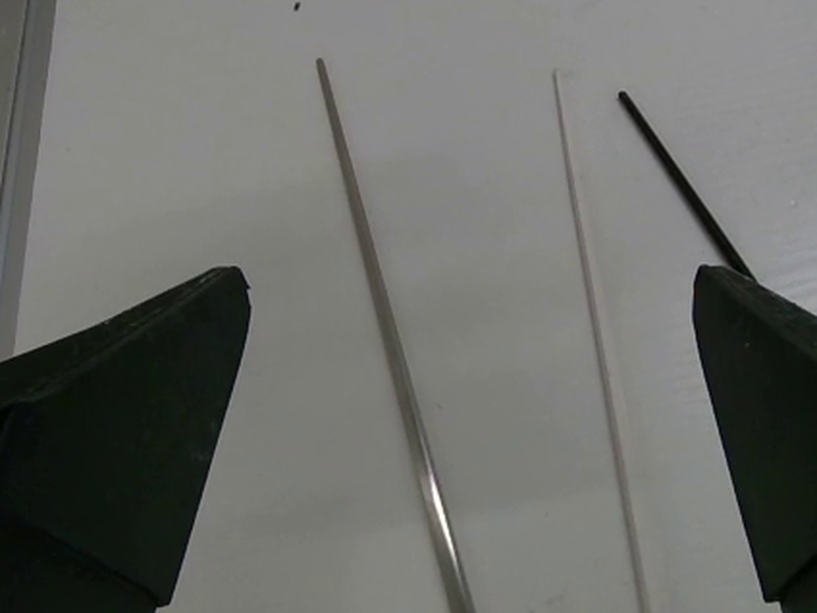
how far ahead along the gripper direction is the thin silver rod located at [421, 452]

1.4 cm

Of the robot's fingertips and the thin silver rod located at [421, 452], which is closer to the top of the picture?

the robot's fingertips

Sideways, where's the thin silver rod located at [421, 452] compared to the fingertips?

left by 1.9 cm

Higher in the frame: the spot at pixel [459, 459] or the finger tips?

the finger tips

